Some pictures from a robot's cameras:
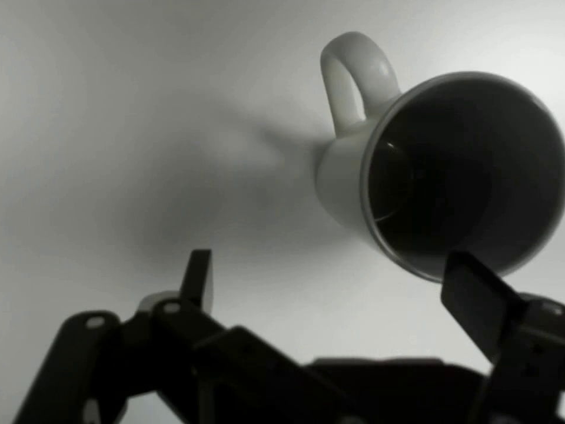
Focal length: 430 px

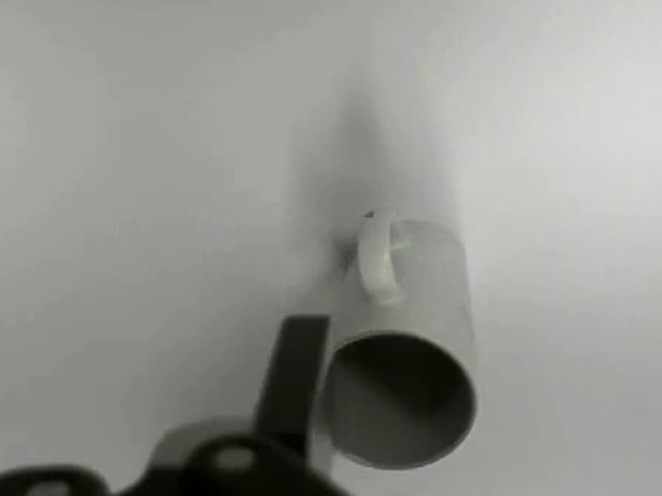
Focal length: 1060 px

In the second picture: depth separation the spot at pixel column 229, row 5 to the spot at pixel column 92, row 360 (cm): 13.1
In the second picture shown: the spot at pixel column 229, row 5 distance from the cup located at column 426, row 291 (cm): 18.4
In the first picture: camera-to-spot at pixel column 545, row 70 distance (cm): 30.1
